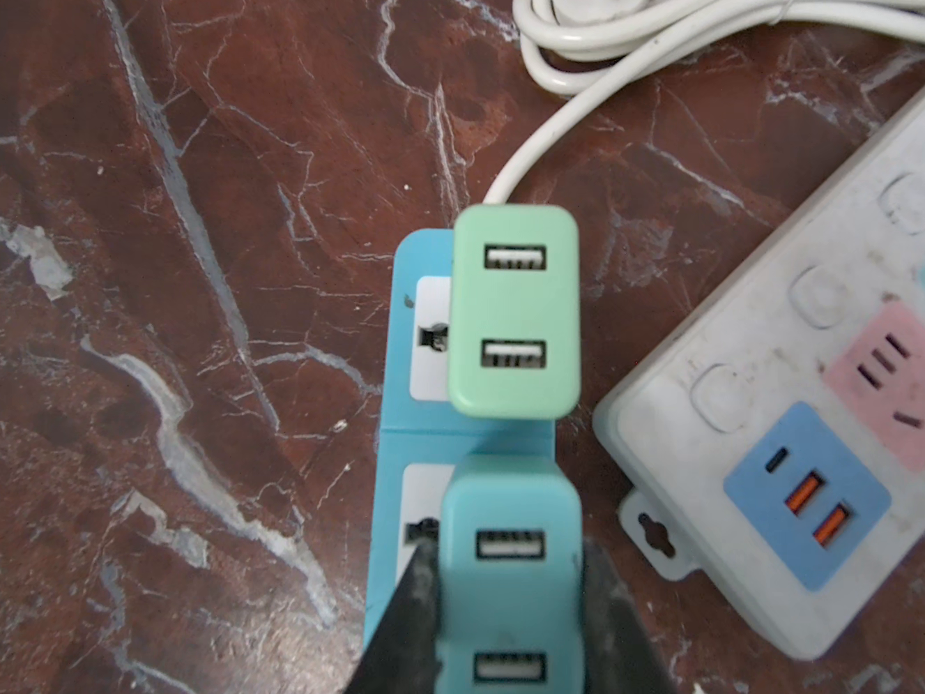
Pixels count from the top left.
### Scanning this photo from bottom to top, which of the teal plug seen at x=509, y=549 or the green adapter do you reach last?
The green adapter.

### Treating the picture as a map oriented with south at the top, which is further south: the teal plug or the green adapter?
The green adapter.

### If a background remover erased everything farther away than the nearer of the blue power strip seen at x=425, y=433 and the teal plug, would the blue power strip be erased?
Yes.

